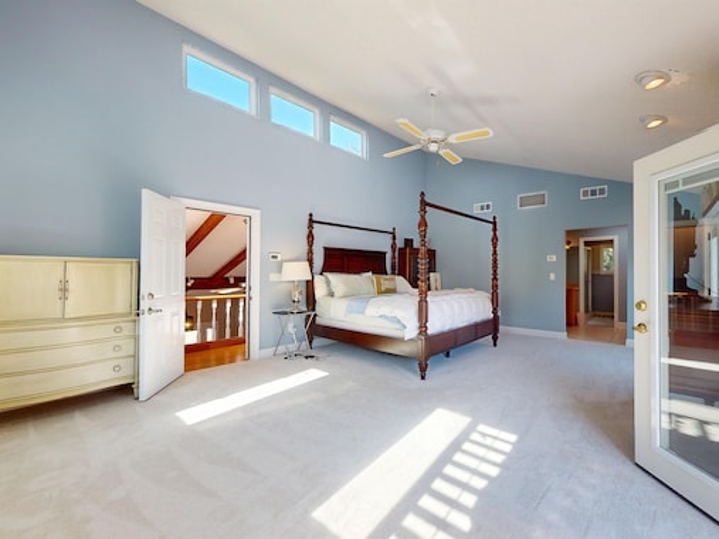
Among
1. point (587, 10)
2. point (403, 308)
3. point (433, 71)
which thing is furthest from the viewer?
point (403, 308)

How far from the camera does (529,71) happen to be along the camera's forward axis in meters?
2.85

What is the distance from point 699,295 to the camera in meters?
1.99

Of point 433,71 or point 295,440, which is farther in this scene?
point 433,71

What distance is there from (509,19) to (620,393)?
3.51 meters

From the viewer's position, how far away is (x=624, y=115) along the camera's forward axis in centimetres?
314

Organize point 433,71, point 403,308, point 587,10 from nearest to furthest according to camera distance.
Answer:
point 587,10 < point 433,71 < point 403,308

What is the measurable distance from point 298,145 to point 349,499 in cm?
476

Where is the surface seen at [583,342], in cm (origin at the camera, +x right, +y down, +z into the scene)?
(387, 126, 576)

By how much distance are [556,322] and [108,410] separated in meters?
6.71

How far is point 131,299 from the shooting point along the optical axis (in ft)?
10.9

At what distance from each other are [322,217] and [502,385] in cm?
363

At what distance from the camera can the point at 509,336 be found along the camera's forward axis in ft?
20.7

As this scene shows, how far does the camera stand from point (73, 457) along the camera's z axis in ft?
7.23

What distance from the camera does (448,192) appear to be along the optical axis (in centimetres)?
752

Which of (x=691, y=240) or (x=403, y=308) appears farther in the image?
(x=403, y=308)

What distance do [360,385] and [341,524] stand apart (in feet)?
6.72

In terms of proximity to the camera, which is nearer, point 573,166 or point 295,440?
point 295,440

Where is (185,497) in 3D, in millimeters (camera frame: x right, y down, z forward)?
(-924, 1209, 1802)

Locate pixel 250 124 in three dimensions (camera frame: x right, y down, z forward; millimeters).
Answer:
(-1505, -2014, 4682)

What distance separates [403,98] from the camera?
4.44 m

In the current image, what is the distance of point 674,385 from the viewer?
196 centimetres

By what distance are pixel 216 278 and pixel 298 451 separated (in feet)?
21.1
